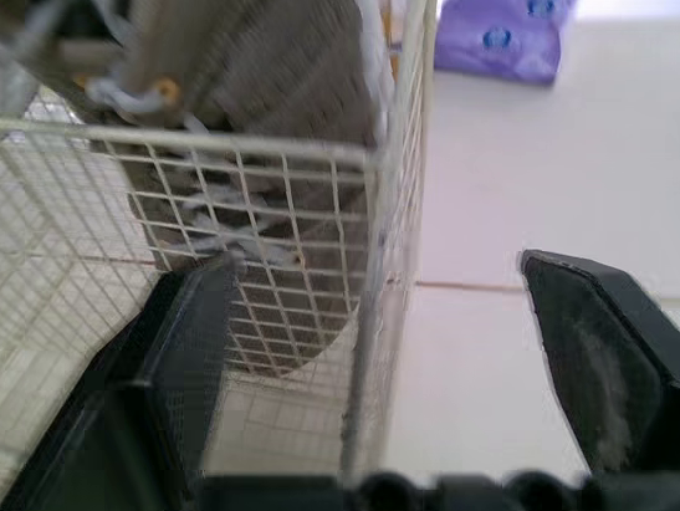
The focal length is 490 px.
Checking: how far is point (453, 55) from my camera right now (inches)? It's roughly 17 in from the lens.
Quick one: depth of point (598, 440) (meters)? 0.07 m or so.
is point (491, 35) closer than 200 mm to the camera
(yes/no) No
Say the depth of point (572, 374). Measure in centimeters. The camera is 8 cm from point (572, 374).
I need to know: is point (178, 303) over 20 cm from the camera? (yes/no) No
